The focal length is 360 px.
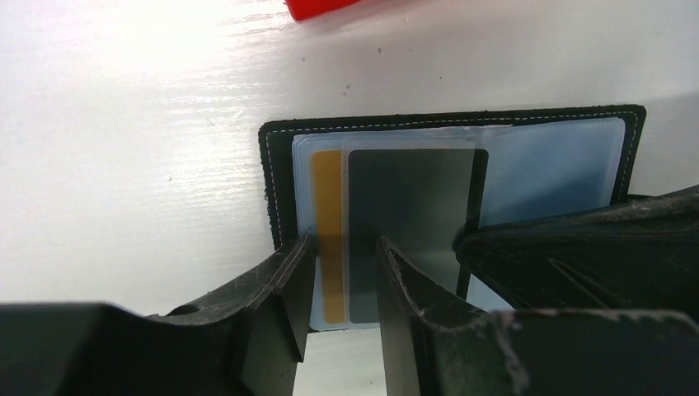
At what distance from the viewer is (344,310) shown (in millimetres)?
166

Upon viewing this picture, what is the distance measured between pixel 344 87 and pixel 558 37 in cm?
8.4

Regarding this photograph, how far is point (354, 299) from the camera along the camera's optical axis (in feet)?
0.538

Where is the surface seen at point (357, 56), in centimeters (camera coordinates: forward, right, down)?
(13.2, 0.1, -5.4)

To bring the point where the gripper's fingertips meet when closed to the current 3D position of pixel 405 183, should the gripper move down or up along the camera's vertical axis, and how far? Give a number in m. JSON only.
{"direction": "up", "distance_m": 0.024}

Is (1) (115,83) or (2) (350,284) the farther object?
(2) (350,284)

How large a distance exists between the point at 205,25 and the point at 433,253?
0.126m

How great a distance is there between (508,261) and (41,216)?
18.6 centimetres

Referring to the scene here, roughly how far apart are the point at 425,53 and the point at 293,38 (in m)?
0.049

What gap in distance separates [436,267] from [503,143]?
0.061 meters

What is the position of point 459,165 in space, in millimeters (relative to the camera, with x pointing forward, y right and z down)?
(146, 43, -15)

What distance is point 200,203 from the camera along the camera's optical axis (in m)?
0.148

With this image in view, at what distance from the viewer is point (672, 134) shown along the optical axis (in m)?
0.154

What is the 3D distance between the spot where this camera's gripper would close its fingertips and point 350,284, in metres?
0.023

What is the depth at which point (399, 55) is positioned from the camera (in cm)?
13.3

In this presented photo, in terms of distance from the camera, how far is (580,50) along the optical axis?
0.451 ft

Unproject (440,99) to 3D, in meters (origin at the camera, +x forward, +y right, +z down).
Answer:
(0.140, 0.034, -0.040)

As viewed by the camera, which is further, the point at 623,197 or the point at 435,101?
the point at 623,197

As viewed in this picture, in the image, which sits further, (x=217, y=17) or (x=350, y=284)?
(x=350, y=284)

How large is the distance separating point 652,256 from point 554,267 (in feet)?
0.090

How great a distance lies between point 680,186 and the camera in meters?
0.164

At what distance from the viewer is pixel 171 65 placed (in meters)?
0.127

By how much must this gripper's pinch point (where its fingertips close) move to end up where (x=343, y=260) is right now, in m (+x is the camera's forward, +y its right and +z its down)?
(0.007, 0.000, 0.009)

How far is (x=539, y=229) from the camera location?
0.128 metres

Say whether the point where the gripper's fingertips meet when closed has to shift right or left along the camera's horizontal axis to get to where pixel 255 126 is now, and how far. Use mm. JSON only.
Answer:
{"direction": "left", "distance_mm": 33}
